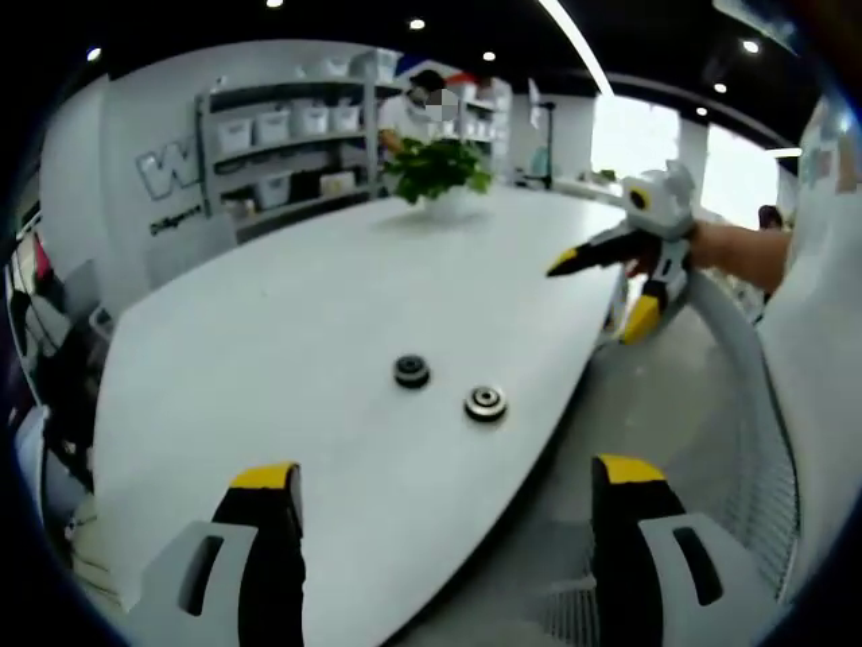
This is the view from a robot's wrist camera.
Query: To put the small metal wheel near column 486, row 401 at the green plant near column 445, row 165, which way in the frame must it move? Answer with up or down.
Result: up
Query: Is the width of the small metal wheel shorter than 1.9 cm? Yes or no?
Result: no
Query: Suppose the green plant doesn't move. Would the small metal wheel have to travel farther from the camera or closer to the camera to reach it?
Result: farther
